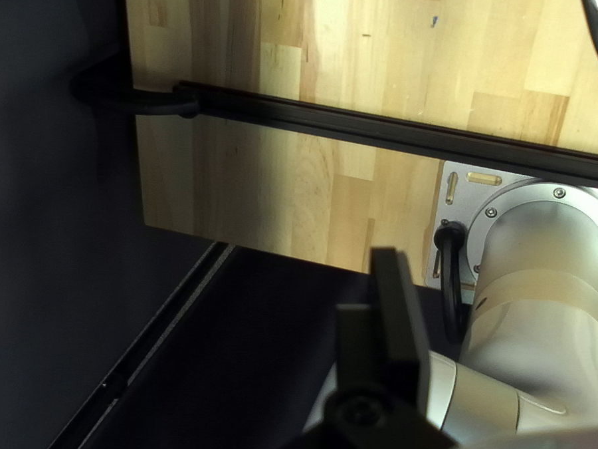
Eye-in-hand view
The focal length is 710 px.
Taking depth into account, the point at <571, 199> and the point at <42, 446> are 585 mm apart.
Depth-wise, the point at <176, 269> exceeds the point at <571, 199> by 467 mm.
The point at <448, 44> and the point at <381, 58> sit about 53 mm from each other.
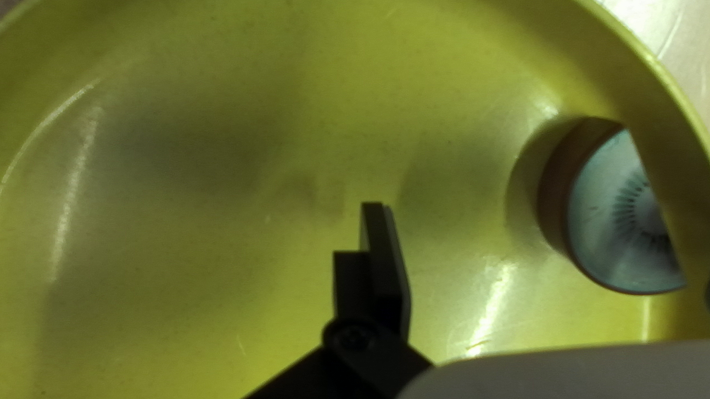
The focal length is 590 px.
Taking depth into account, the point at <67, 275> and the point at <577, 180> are 153 mm apart.
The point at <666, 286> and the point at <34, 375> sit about 196 mm from each other.
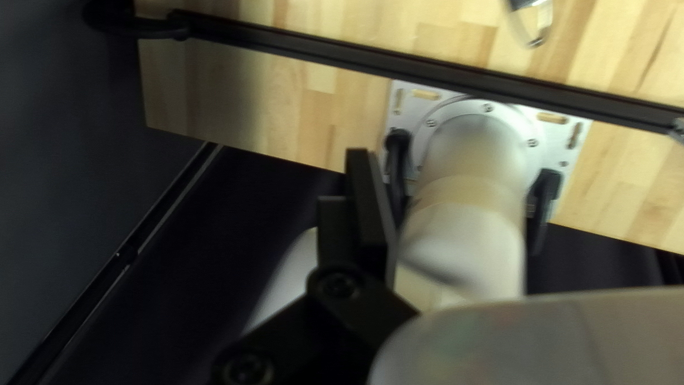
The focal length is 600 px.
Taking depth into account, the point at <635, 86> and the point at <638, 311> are 513 mm apart.
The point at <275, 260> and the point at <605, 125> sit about 530 mm from each other.
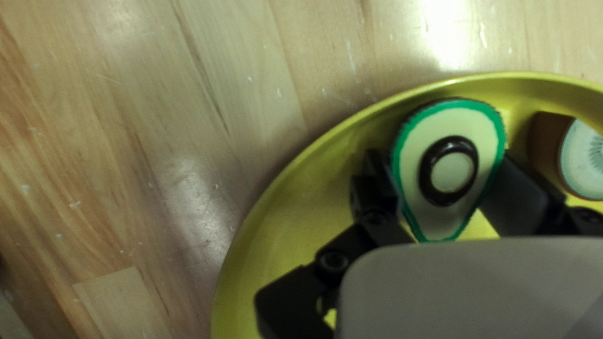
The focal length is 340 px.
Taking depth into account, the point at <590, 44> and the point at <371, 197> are 127 mm apart.
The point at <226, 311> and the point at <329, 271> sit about 85 mm from each other.
